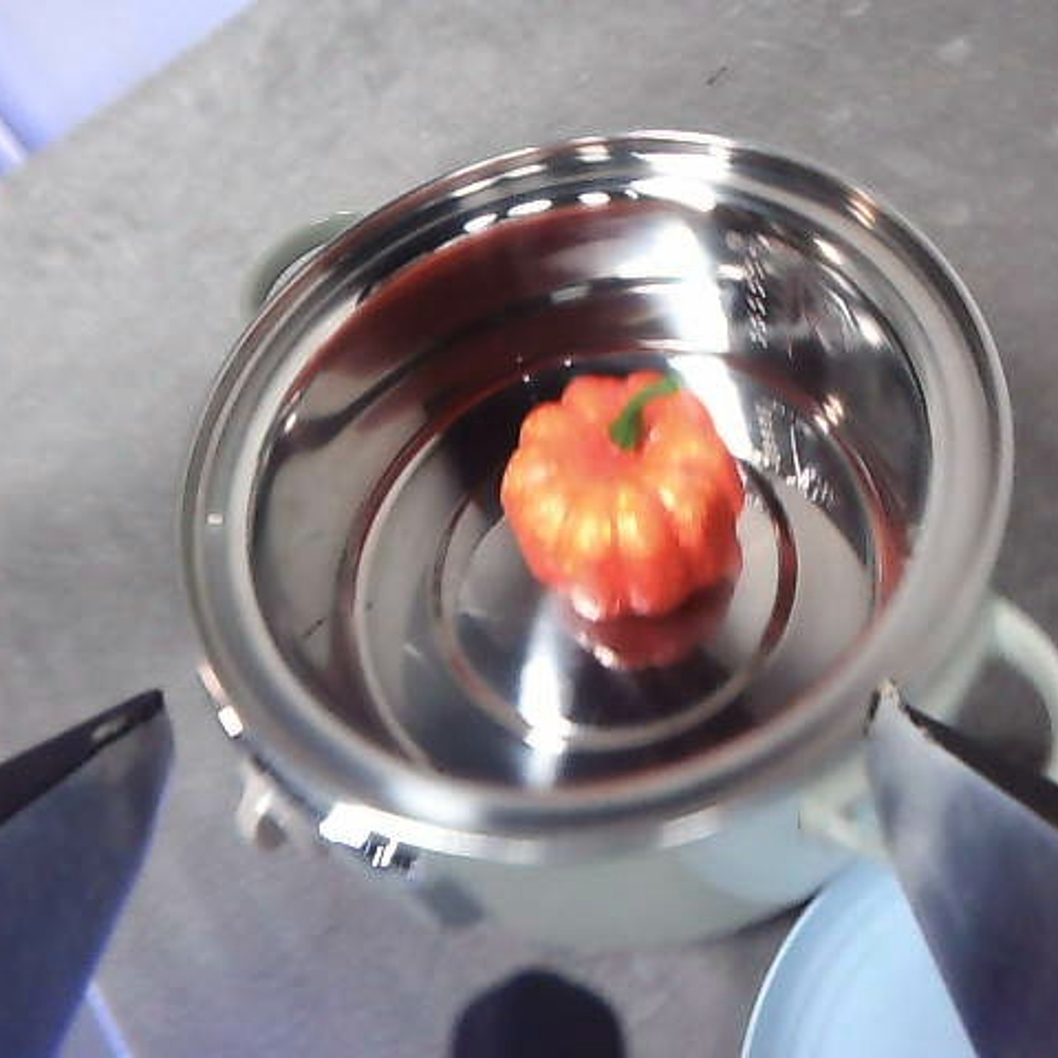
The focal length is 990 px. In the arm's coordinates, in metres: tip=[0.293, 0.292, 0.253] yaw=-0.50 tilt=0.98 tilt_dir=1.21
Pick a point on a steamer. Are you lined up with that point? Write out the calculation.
Steamer: pixel (946, 441)
Where the gripper would land if it went straight down: (651, 1006)
Error right in the image ≈ 0.094 m
Error up in the image ≈ 0.113 m
Image right, in the arm's axes = (cos(yaw), sin(yaw)) = (cos(-0.50), sin(-0.50)) = (0.878, -0.479)
Image up, in the arm's axes = (-sin(yaw), cos(yaw)) = (0.479, 0.878)
Move = error right × image right + error up × image up = 0.094 × (0.878, -0.479) + 0.113 × (0.479, 0.878) = (0.137, 0.054) m
New position = tip + move = (0.293, 0.292) + (0.137, 0.054) = (0.430, 0.346) m
Distance to move = √(0.137² + 0.054²) = 0.147 m
Lined up (within 0.02 m)? 0.147 ≥ 0.02, so no
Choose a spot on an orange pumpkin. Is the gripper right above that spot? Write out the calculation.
Orange pumpkin: pixel (620, 497)
Where the gripper would land if it went straight down: (651, 1006)
Error right in the image ≈ 0.007 m, after correcting for the viewing angle (in raw pixels, the point is left of the landing spot)
Error up in the image ≈ 0.128 m
Image right, in the arm's axes = (cos(yaw), sin(yaw)) = (cos(-0.50), sin(-0.50)) = (0.878, -0.479)
Image up, in the arm's axes = (-sin(yaw), cos(yaw)) = (0.479, 0.878)
Move = error right × image right + error up × image up = 0.007 × (0.878, -0.479) + 0.128 × (0.479, 0.878) = (0.067, 0.109) m
New position = tip + move = (0.293, 0.292) + (0.067, 0.109) = (0.360, 0.401) m
Distance to move = √(0.067² + 0.109²) = 0.128 m
Lined up (within 0.02 m)? 0.128 ≥ 0.02, so no
